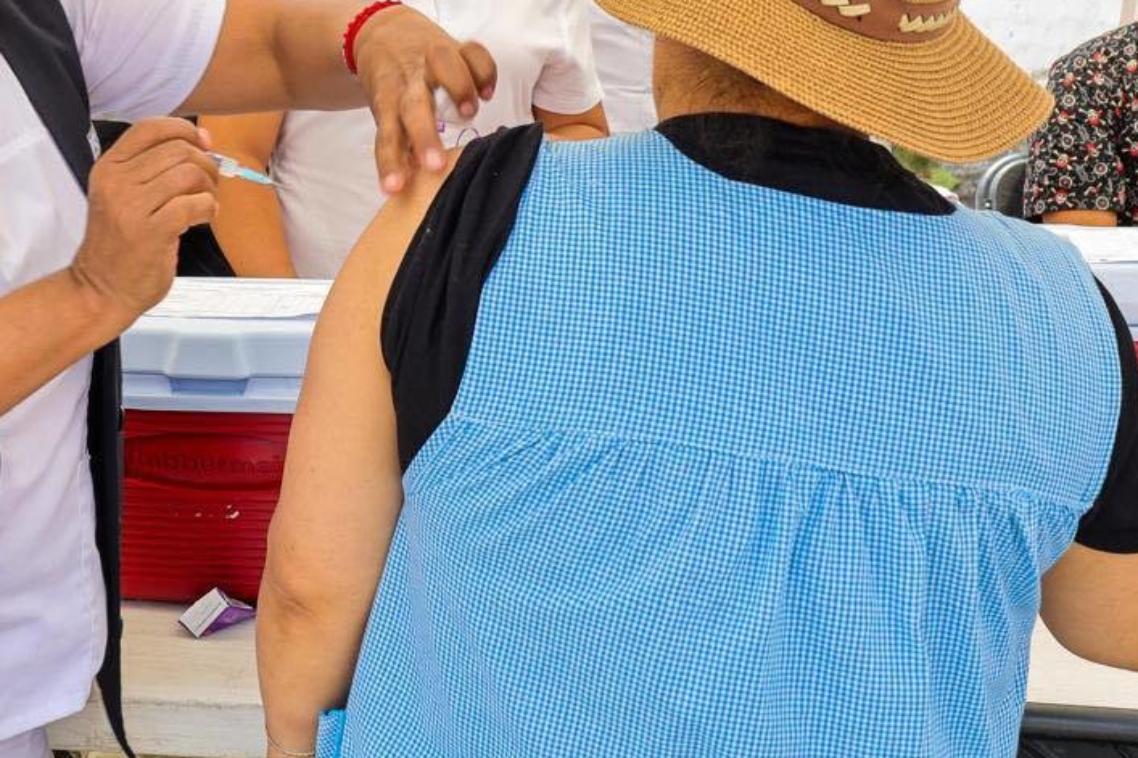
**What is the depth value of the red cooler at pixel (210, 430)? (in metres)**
The camera is 2.458m from the red cooler at pixel (210, 430).

